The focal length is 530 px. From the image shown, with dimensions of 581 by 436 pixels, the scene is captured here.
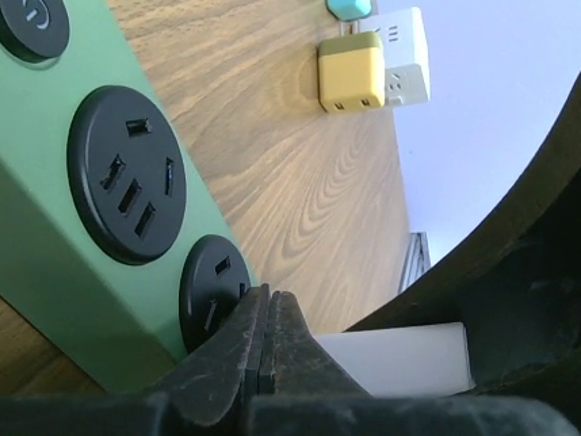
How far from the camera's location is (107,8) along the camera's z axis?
0.109 meters

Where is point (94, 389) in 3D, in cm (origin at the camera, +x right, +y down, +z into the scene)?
(-5.0, 4.4, 13.3)

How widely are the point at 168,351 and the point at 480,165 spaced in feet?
2.180

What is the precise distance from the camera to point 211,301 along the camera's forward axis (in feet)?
0.432

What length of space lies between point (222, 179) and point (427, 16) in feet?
1.744

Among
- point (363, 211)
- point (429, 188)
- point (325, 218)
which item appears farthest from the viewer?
point (429, 188)

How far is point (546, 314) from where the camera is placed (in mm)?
133

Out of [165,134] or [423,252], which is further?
[423,252]

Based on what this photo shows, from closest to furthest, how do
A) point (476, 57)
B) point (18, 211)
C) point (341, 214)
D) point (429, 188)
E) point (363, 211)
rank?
point (18, 211), point (341, 214), point (363, 211), point (476, 57), point (429, 188)

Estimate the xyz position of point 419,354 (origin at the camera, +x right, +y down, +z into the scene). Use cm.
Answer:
(3.3, 3.4, 13.3)

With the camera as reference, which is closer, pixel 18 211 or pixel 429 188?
pixel 18 211

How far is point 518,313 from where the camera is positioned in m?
0.133

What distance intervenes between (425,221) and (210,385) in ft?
2.352

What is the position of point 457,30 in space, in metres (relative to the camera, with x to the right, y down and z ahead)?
(0.202, -0.227, 0.651)

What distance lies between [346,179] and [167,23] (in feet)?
0.789

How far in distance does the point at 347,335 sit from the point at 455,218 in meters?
0.650

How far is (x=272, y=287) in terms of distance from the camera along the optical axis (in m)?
0.252

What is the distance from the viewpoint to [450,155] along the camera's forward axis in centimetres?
71.5

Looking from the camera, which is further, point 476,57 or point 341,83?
point 476,57

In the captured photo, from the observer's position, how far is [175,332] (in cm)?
12.0

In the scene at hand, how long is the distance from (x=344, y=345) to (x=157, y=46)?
114mm

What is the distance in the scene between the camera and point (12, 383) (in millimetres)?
111

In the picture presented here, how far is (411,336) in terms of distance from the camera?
137 millimetres
